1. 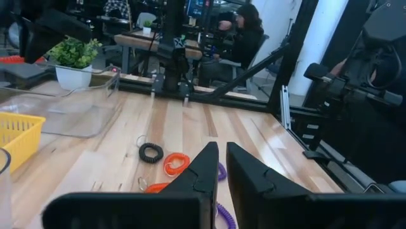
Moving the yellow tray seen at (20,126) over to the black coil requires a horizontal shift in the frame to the right.
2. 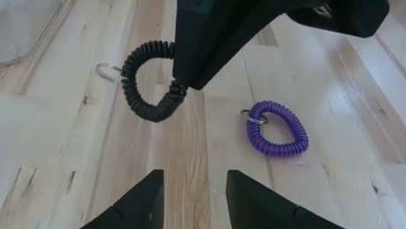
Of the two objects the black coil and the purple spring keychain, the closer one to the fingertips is the black coil.
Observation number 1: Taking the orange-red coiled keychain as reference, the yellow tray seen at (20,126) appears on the left side in the photo.
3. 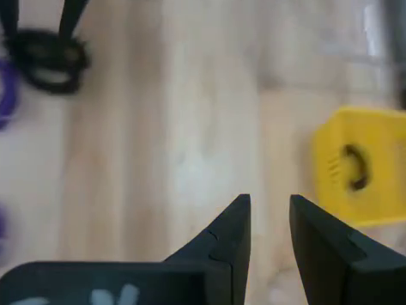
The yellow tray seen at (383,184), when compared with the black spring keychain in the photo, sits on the right.
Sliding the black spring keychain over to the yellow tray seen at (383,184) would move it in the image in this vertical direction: down.
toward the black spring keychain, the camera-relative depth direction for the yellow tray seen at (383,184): closer
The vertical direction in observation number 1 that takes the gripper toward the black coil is down.
